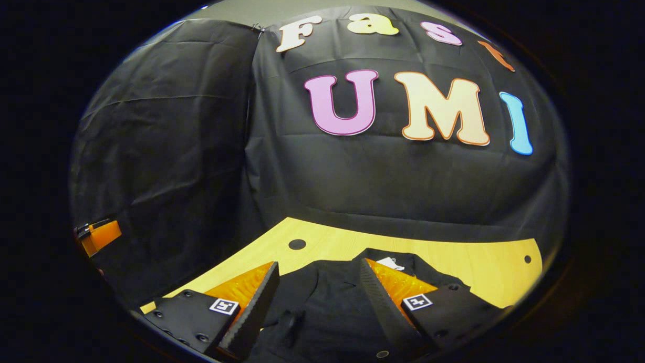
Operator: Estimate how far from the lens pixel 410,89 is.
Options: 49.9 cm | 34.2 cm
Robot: 49.9 cm
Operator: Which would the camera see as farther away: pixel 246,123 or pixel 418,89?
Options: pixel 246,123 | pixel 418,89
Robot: pixel 246,123
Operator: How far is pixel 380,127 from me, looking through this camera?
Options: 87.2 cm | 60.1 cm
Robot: 60.1 cm
